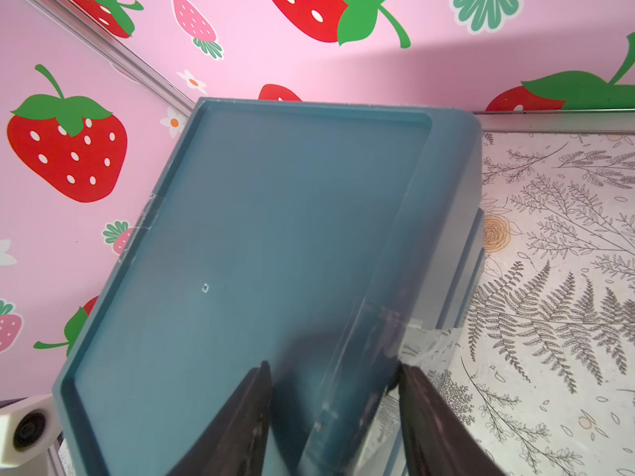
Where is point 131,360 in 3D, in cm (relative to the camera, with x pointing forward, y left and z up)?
(15.5, 10.2, -6.3)

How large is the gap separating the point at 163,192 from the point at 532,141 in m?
0.352

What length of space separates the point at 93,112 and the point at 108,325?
0.563 meters

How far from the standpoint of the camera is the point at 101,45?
523 mm

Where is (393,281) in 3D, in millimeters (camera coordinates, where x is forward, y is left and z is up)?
(85, -25, -13)

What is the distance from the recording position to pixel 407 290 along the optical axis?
8.4 centimetres

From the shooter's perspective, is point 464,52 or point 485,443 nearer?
point 485,443

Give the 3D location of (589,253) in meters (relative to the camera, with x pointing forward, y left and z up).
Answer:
(0.224, -0.243, -0.013)

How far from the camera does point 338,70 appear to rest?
1.203 ft

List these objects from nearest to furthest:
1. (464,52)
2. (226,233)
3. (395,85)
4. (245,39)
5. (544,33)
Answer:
1. (226,233)
2. (544,33)
3. (464,52)
4. (395,85)
5. (245,39)

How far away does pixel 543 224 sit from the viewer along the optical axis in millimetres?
248

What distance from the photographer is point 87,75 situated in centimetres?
53.3

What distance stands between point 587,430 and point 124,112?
0.828 meters

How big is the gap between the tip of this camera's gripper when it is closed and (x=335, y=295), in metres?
0.029

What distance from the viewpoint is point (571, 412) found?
205 mm

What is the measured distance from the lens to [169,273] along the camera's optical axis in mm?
161

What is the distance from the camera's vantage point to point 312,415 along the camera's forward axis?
0.093 metres

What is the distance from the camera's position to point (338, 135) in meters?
0.124

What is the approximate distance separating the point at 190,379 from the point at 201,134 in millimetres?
143

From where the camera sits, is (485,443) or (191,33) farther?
(191,33)

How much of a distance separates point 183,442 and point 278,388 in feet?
0.178

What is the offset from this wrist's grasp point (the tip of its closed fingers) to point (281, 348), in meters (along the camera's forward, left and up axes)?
(0.011, 0.020, 0.009)

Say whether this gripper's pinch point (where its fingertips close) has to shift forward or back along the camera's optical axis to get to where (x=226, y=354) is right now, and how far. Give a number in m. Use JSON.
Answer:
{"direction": "forward", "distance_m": 0.025}

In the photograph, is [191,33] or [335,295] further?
[191,33]

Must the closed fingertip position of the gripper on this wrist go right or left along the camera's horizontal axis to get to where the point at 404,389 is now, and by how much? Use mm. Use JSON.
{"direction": "right", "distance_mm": 23}

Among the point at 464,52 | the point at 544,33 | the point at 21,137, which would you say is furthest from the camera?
the point at 21,137

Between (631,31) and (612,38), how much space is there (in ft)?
0.035
